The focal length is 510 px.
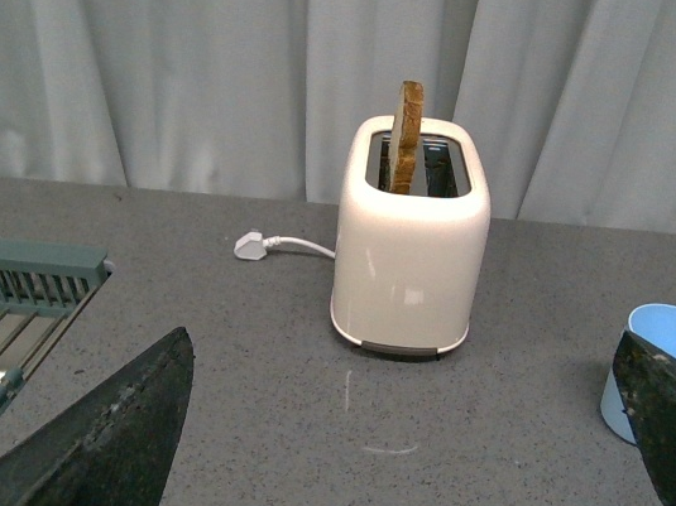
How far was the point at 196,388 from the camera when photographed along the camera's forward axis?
1.463ft

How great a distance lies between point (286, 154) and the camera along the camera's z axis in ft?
2.331

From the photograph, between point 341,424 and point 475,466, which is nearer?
point 475,466

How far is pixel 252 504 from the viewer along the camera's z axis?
1.180 ft

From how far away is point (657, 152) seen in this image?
2.098 feet

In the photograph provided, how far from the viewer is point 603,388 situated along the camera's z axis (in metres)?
0.458

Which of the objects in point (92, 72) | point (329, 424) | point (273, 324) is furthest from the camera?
point (92, 72)

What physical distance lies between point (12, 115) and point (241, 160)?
33.1 centimetres

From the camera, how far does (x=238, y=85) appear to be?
66.2 centimetres

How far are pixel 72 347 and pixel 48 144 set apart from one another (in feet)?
1.300

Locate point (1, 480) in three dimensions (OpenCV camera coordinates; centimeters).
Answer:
(-4.1, 2.8, 6.2)

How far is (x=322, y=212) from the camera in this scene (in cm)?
71.0

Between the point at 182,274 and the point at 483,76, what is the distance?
426 millimetres

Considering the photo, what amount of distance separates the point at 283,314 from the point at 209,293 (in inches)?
3.60

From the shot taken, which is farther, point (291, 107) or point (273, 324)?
point (291, 107)

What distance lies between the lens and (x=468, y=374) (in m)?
0.468

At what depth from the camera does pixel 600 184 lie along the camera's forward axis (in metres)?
0.671

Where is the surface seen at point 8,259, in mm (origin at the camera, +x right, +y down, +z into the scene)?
(-377, 7, 584)

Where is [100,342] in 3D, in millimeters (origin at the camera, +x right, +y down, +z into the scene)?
(-229, 87, 491)

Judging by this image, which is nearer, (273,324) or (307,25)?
(273,324)

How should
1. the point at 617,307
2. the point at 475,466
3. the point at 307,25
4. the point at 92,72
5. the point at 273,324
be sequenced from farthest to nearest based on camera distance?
1. the point at 92,72
2. the point at 307,25
3. the point at 617,307
4. the point at 273,324
5. the point at 475,466

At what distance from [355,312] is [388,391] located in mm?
76

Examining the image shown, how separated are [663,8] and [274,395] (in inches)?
23.26
